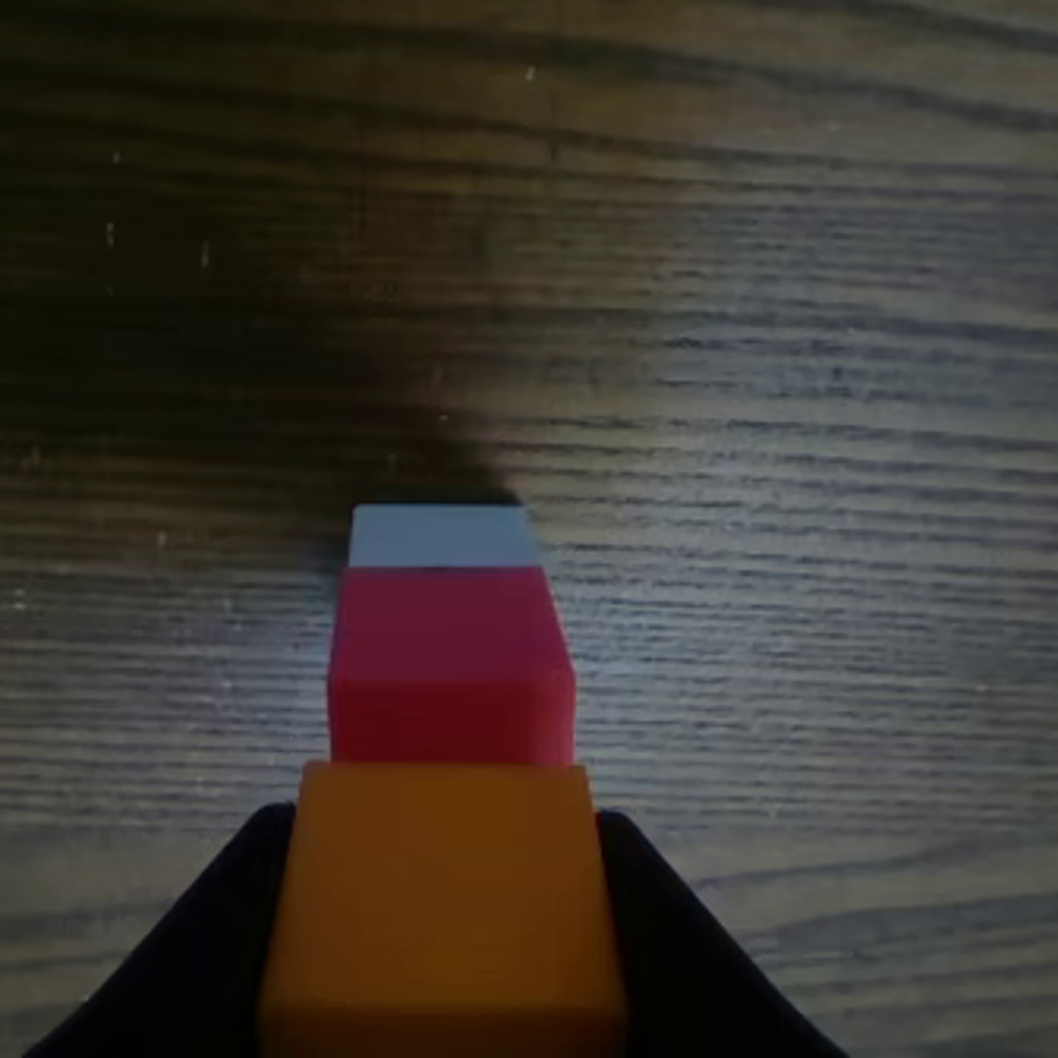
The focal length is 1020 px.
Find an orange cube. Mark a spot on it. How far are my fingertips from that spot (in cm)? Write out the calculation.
Where the fingertips would meet: pixel (430, 871), depth ≈ 9.6 cm
Orange cube: pixel (445, 943), depth ≈ 7.7 cm
Ahead = object depth - fingertip depth = 7.7 - 9.6 = -1.9 cm
Right of the fingertips ≈ 0.1 cm
Down from the fingertips ≈ -0.2 cm
Total distance = √(ahead² + right² + down²) = √((-1.9)² + 0.1² + (-0.2)²) = 1.9 cm
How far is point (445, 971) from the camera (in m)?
0.07
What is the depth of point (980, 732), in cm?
17.1
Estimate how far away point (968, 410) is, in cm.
15.2
